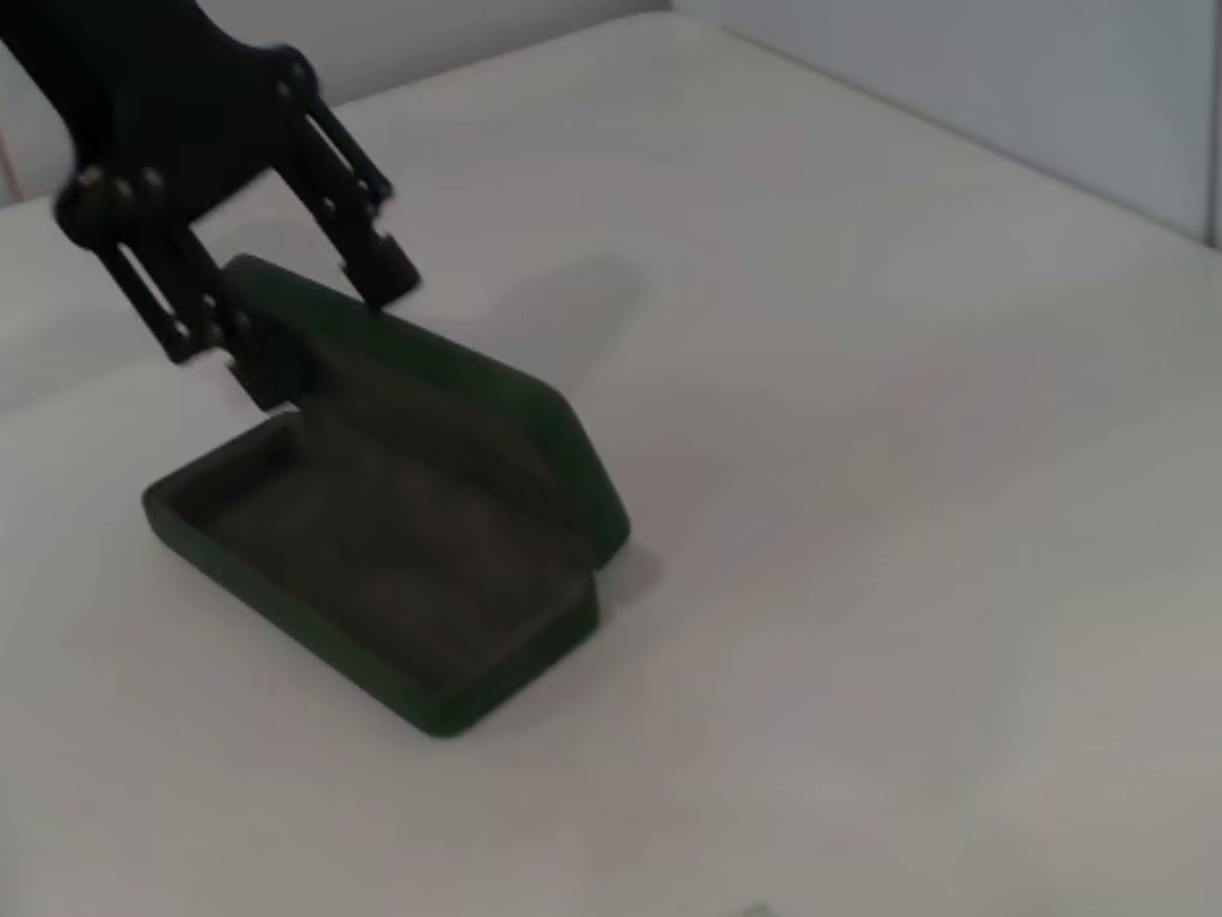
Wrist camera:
**Question:** Do you know how wide the dark-lined tray seen at (x=384, y=558) is?
[A] 101 millimetres [B] 70 millimetres [C] 48 millimetres [D] 146 millimetres
**Answer:** [A] 101 millimetres

